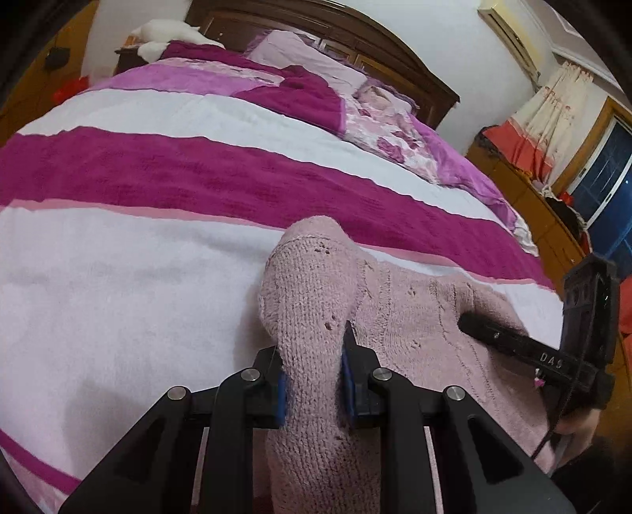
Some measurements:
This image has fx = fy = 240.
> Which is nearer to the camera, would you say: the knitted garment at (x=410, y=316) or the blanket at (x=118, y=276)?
blanket
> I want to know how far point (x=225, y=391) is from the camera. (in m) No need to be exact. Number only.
0.07
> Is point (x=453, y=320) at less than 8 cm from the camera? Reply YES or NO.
NO
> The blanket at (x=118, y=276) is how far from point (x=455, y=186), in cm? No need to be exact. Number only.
69
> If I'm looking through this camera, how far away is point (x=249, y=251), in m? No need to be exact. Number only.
0.18
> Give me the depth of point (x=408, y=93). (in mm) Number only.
1311
